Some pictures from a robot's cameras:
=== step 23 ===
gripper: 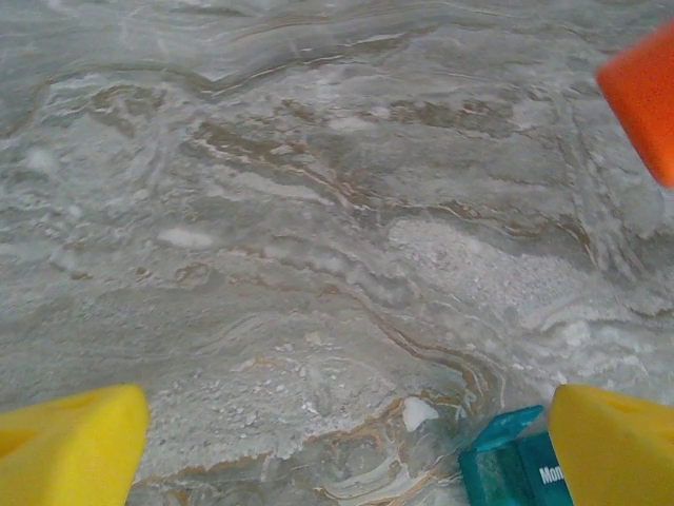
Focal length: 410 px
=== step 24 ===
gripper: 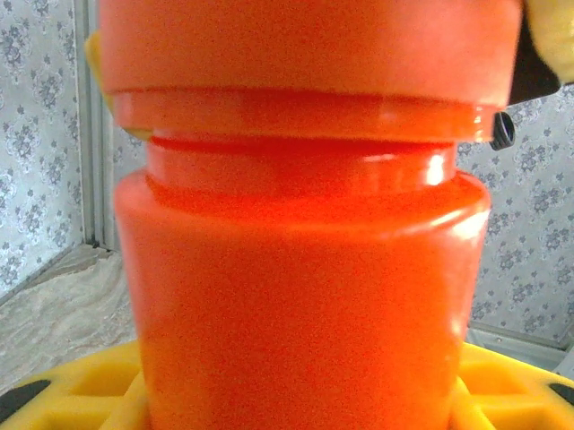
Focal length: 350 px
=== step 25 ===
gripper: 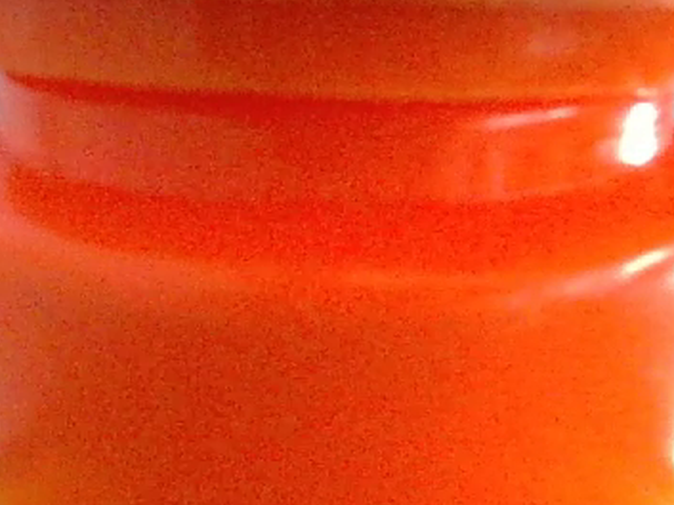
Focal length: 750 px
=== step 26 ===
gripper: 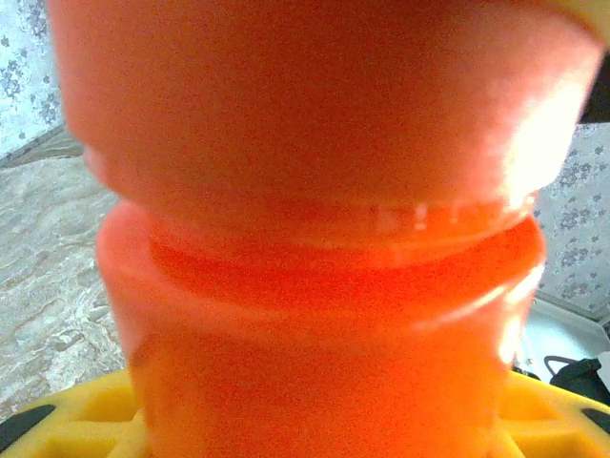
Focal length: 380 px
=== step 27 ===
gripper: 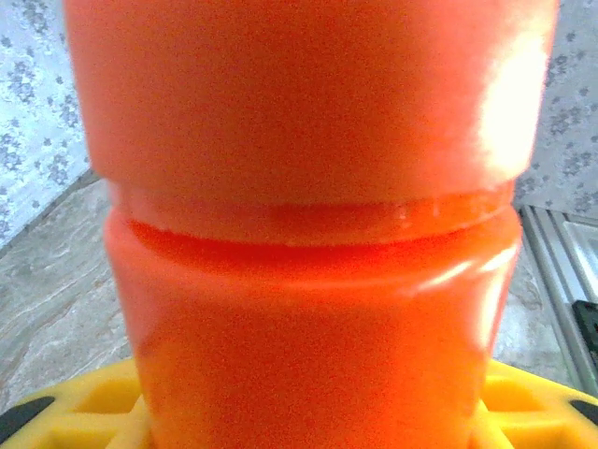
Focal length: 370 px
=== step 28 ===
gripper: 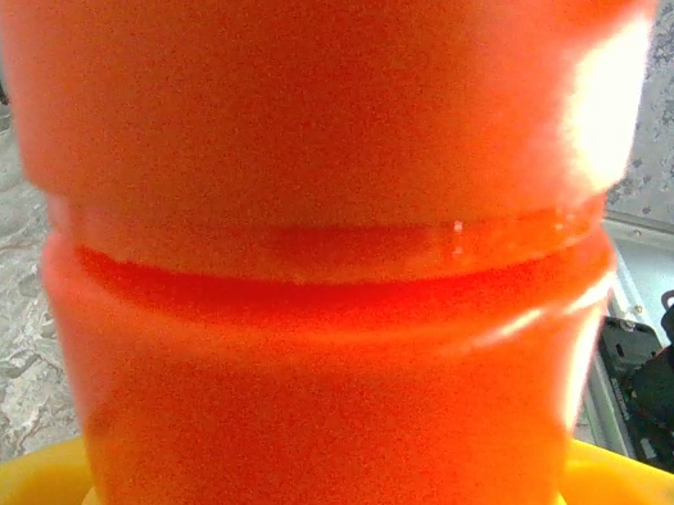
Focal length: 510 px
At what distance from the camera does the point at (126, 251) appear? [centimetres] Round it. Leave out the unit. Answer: 5
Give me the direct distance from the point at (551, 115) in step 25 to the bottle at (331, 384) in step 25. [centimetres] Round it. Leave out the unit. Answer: 2
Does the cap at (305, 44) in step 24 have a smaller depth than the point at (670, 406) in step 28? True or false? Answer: true
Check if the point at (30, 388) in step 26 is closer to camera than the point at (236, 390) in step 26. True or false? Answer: false
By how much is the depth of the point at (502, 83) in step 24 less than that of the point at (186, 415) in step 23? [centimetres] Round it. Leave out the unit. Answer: 17
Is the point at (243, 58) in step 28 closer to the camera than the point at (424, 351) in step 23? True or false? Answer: true
